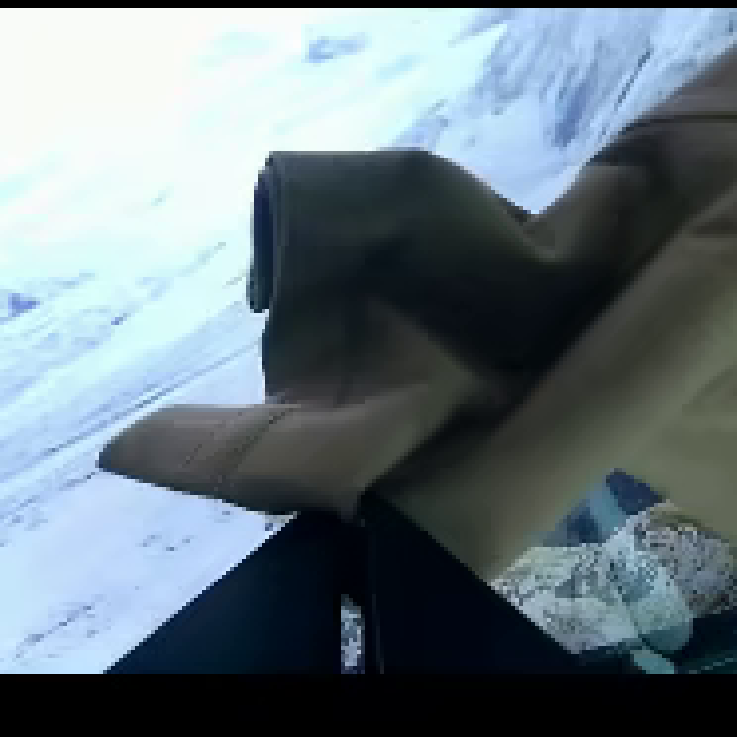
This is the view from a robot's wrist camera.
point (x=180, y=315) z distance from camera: 250 mm.
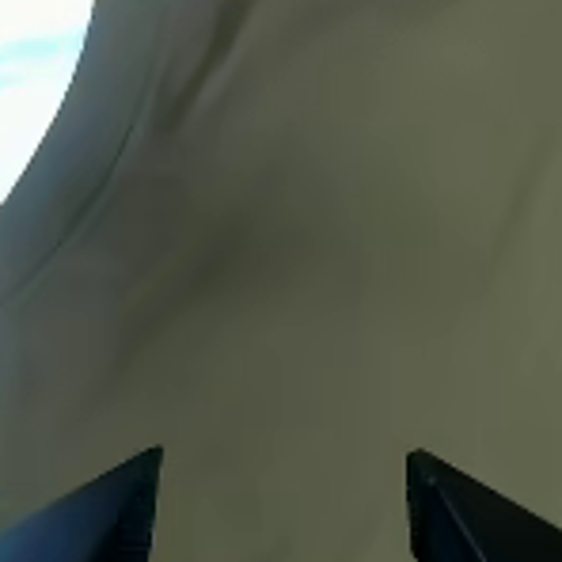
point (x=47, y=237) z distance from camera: 315 mm.
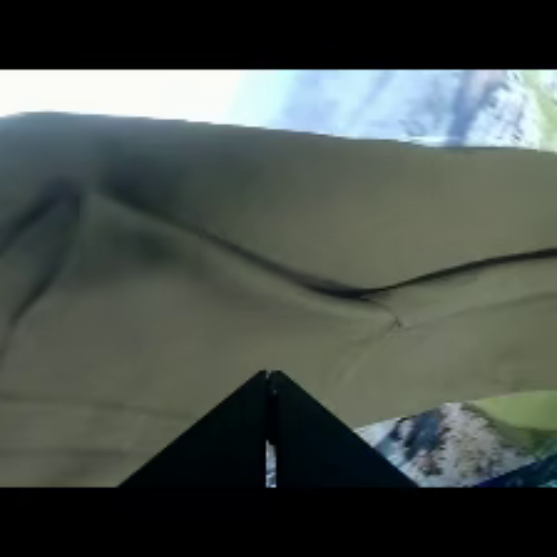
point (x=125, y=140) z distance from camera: 265 mm.
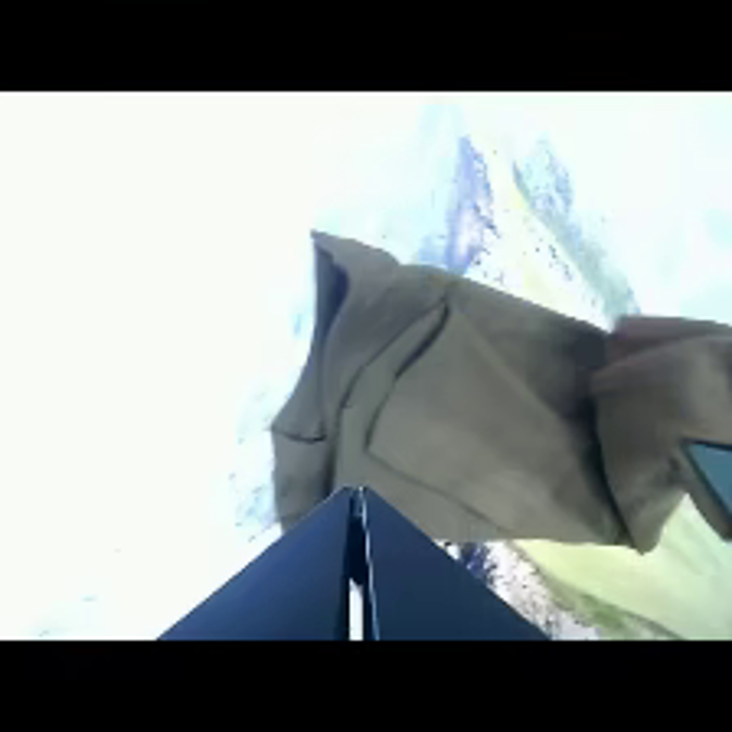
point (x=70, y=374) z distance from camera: 435 mm.
